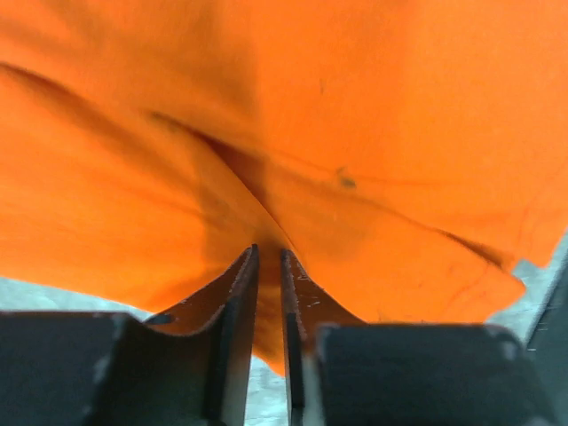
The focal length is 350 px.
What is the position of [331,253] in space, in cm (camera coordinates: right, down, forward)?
(2.2, 1.8, 16.0)

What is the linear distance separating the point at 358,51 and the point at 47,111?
11.3 centimetres

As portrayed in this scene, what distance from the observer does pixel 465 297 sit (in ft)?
0.594

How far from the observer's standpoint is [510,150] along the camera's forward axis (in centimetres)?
14.7

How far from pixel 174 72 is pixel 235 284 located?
7.7cm

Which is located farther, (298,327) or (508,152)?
(508,152)

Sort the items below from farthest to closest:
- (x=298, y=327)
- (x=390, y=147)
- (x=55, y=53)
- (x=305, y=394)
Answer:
(x=390, y=147)
(x=55, y=53)
(x=298, y=327)
(x=305, y=394)

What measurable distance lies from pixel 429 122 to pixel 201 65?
90 mm

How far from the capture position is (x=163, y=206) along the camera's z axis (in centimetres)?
14.3

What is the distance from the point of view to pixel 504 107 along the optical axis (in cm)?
13.9

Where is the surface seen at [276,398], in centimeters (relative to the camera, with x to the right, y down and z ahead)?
(-0.4, 10.8, 20.2)

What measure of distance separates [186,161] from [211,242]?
0.038 metres

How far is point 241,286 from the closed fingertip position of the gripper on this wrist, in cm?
5.0

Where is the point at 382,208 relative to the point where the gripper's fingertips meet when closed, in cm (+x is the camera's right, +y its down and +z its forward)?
(4.9, -2.1, 0.1)

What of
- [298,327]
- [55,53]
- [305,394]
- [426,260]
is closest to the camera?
[305,394]

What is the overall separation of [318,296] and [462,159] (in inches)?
3.82

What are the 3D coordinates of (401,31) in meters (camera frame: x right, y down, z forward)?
(0.043, -0.066, 0.123)

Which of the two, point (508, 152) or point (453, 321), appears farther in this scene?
point (453, 321)

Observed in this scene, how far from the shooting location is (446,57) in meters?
0.129

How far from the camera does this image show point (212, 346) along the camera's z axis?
2.36 inches

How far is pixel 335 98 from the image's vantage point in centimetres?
13.1

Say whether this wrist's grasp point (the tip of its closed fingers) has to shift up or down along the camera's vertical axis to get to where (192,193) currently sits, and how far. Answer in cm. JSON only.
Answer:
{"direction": "up", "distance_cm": 2.6}

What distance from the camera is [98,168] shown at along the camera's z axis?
13.3cm

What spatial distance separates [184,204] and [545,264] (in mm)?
181

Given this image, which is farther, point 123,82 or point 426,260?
point 426,260

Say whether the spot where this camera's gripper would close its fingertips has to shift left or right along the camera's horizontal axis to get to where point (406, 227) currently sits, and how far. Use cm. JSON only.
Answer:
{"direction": "right", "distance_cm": 6.2}

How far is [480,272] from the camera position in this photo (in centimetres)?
17.4
